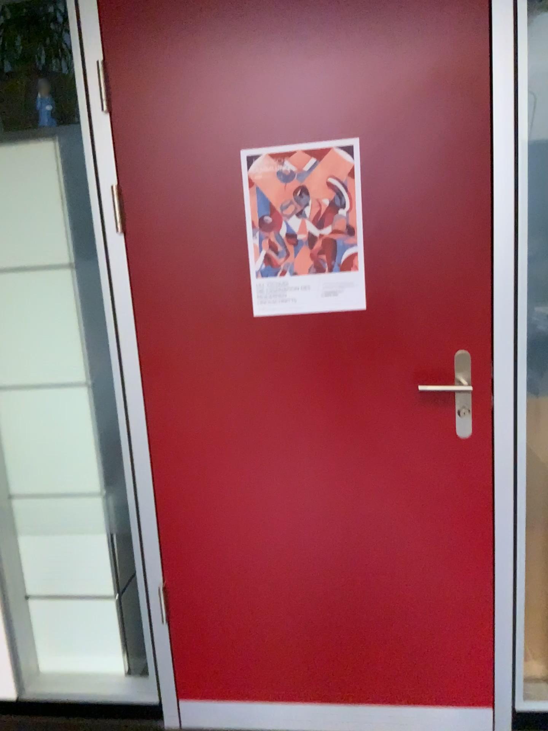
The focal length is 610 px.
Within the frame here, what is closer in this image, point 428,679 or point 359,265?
point 359,265

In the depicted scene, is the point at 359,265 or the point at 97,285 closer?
the point at 359,265

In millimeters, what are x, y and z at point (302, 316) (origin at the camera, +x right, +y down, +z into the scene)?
(78, -106, 1604)

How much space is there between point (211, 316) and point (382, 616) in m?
0.98

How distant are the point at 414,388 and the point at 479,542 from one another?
1.52ft

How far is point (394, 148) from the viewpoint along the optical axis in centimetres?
150

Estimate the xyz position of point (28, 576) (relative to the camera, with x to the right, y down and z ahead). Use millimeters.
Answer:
(-792, 711, 1982)

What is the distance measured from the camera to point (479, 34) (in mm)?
1425

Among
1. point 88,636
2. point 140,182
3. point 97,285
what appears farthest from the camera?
point 88,636

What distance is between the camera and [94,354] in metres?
1.83

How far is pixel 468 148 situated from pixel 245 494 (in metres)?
1.07

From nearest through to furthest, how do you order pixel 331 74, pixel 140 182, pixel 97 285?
pixel 331 74 < pixel 140 182 < pixel 97 285

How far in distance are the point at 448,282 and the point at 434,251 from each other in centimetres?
9

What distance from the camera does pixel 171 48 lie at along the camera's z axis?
1.51m

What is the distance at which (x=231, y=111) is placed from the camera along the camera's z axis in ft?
5.02

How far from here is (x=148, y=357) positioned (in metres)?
1.68

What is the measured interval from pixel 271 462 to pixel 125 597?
0.76 metres

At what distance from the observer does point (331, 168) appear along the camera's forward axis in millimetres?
1521

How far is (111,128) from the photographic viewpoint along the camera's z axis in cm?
157

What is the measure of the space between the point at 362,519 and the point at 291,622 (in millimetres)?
386

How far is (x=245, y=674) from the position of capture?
1.83 m

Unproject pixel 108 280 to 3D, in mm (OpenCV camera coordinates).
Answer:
(-444, -210, 1653)

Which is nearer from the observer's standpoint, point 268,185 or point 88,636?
point 268,185
